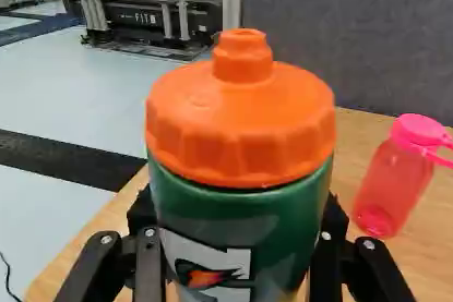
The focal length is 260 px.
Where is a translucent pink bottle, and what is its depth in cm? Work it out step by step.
Pixel: (389, 183)
Opposite edges: (353, 220), (444, 129)
Span in pixels = √((444 − 353)² + (220 − 129)²) = 129 px
Actual span ≈ 17.4 cm
Depth = focal length × actual span / span in pixels = 260 × 17.4 / 129 = 35.1 cm
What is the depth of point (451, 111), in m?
0.616
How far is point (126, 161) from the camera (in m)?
1.535
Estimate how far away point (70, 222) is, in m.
1.188
